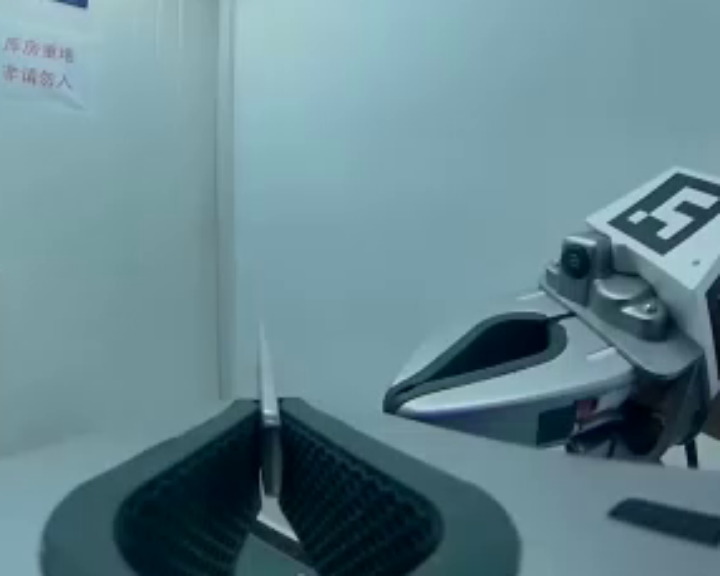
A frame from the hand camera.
camera proximity the key @ (x=268, y=426) vs the white door @ (x=64, y=232): the key
camera proximity point (x=247, y=235) vs point (x=109, y=358): point (x=109, y=358)
camera proximity point (x=585, y=290) vs point (x=74, y=111): point (x=585, y=290)
